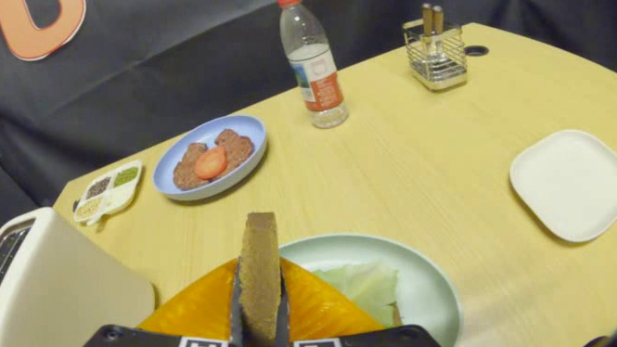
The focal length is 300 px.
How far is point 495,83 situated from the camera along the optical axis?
1.348ft

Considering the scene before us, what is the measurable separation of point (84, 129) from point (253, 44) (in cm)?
52.1

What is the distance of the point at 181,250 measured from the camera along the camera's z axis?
337 mm

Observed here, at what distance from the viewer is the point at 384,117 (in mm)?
445

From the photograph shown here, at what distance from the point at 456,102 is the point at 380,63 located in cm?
26.6

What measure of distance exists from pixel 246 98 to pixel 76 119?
0.471 meters

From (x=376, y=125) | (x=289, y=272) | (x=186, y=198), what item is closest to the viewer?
(x=289, y=272)

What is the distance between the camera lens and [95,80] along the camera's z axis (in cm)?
56.5

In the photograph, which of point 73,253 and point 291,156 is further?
point 291,156

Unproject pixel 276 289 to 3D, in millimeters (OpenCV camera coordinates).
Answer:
(-11, 55, 112)

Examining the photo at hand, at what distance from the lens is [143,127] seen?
67.6cm

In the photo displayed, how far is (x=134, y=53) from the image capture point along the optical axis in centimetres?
56.3

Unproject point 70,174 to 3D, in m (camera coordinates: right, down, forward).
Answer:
(-0.687, 0.036, 0.676)

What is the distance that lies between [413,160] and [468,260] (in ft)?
0.538

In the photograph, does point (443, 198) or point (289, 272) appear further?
point (443, 198)

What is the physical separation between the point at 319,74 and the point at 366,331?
0.378 metres

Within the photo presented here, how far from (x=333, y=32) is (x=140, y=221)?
640mm

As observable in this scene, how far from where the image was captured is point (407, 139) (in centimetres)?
38.5

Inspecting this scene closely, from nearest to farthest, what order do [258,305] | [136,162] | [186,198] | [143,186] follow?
[258,305], [186,198], [143,186], [136,162]

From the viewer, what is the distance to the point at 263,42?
2.082ft

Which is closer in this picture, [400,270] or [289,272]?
[289,272]

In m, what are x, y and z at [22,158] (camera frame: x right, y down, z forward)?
(-0.842, -0.006, 0.583)

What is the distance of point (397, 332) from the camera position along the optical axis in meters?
0.077
